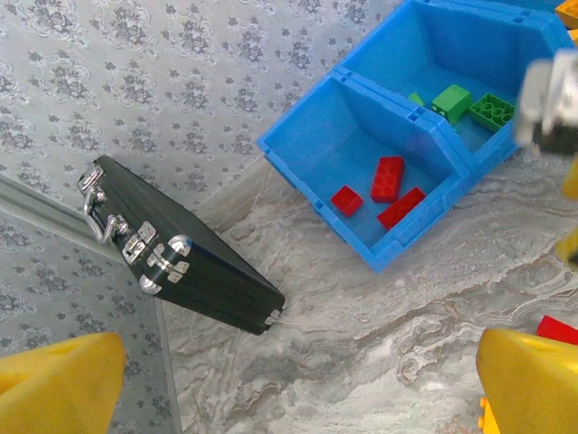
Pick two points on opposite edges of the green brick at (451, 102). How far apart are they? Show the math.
Real size ≈ 4.1 cm
Endpoints: (441, 93), (464, 112)
Apparent size = √((464 − 441)² + (112 − 93)²) = 30 px
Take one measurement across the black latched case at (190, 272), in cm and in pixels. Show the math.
Real size ≈ 32.6 cm
Endpoints: (82, 175), (259, 333)
Apparent size = √((259 − 82)² + (333 − 175)²) = 237 px
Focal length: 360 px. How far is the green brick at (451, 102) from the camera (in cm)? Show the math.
Distance from the camera = focal length × real size / apparent size = 360 × 4.1 / 30 = 49.2 cm
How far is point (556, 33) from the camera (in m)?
0.360
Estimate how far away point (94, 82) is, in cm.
50.3
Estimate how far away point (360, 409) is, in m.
0.383
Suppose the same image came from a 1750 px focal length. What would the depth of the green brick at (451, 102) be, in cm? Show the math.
Distance from the camera = focal length × real size / apparent size = 1750 × 4.1 / 30 = 239.2 cm
